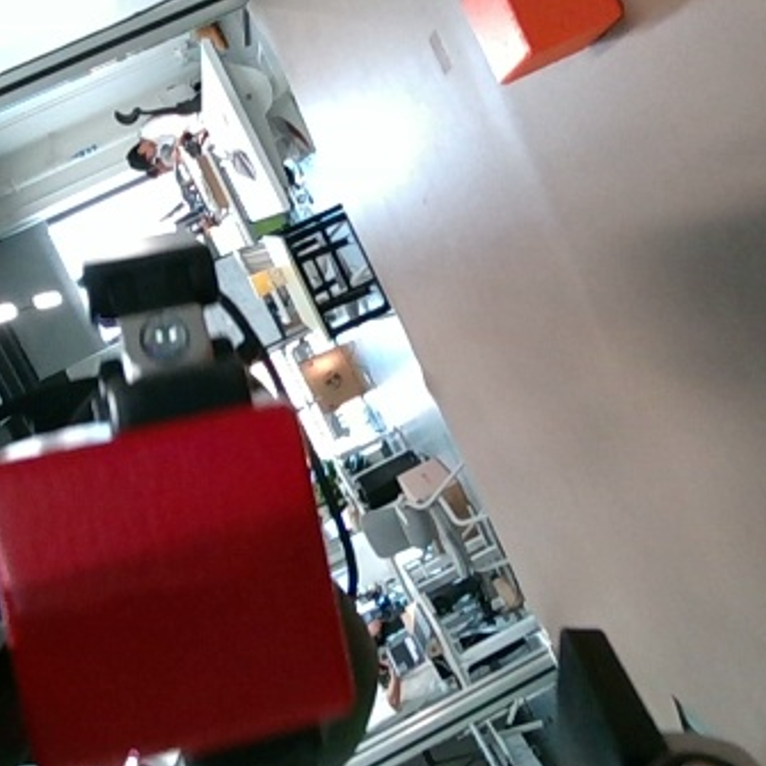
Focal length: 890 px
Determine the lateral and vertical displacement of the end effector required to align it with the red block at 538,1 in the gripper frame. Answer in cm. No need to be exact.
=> 9 right, then 17 up
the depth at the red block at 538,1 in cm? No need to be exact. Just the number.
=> 38
